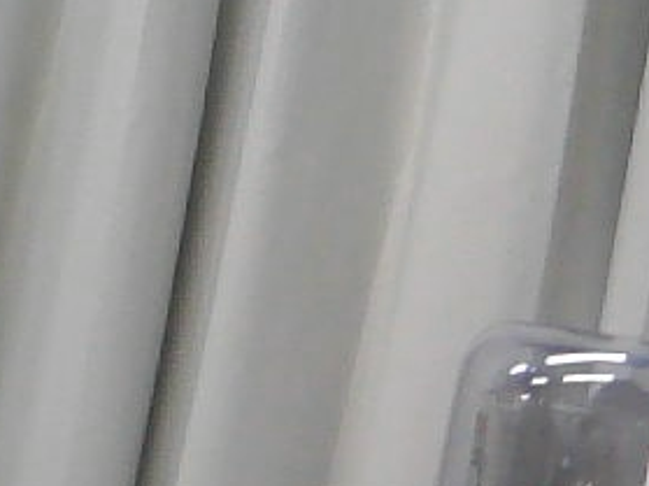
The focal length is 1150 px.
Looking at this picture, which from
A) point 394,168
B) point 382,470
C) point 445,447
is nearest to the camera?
point 445,447

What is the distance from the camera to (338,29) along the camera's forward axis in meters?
0.80

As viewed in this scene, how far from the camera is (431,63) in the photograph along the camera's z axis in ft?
2.60

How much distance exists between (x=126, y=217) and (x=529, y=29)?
29.5cm

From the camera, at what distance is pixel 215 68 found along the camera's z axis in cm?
82.0

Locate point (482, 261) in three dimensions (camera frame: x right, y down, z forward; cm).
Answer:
(10.4, 1.2, 75.3)

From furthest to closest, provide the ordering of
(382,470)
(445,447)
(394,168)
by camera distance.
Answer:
(394,168)
(382,470)
(445,447)

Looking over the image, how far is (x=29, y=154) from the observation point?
835 mm

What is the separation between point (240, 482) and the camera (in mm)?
765

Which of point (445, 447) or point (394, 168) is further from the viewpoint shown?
point (394, 168)

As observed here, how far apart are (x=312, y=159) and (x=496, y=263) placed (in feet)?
0.48

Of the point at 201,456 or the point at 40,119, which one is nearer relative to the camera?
the point at 201,456

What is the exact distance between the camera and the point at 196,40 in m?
0.81

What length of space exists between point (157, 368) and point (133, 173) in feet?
0.44

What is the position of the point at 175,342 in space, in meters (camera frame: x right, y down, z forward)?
(-0.100, 0.068, 0.800)

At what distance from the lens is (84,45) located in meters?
0.82

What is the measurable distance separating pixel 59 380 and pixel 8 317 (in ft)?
0.21

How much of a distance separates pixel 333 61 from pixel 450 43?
0.08 meters

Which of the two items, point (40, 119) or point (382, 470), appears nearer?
point (382, 470)

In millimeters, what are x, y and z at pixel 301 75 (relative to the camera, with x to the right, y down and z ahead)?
(-15, -113, 791)

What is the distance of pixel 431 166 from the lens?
2.527ft

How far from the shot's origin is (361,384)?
2.563 ft

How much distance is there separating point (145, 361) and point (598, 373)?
1.048 feet
